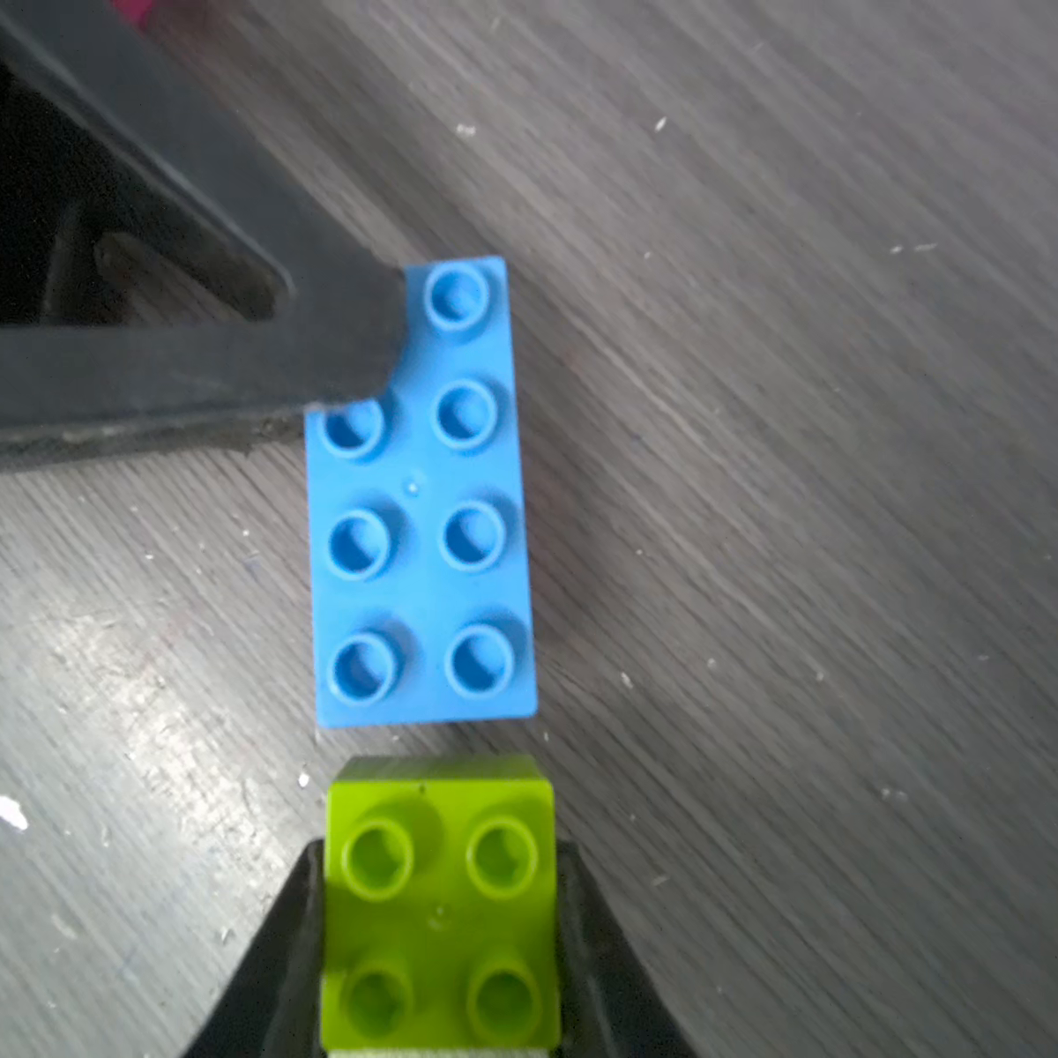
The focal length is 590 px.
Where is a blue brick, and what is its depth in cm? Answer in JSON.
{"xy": [415, 490], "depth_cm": 8.9}
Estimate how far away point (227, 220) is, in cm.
7.2
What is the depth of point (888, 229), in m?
0.123
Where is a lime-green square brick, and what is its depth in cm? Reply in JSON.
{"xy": [439, 828], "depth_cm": 8.2}
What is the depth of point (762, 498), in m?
0.120
